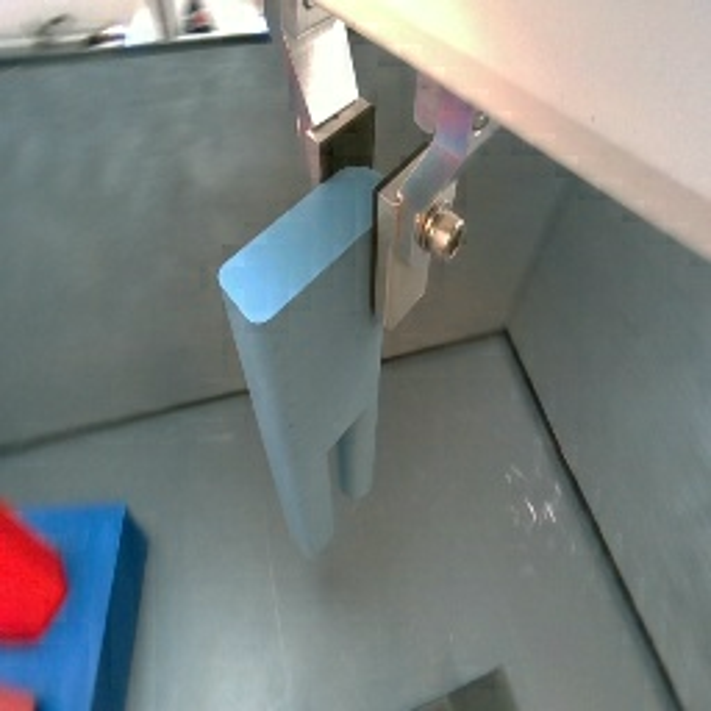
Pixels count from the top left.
How far does the point at 565,392 lie from the point of view of this shot? No need to be exact. Say it as you would aloud. Thirty-seven centimetres.
Kindly provide the distance between the point at 184,212 and the point at 340,334. No need to be exact. Say it as you would aloud. Twenty-five centimetres.
The point at 195,181 is it farther from camera than the point at 604,148? Yes.
depth from camera for the point at 379,479
No need to be exact. Say it as you would aloud. Thirty-five centimetres.
Depth estimate for the point at 181,662, please. No need to be exact. Say it as you would aloud. Twenty-nine centimetres.
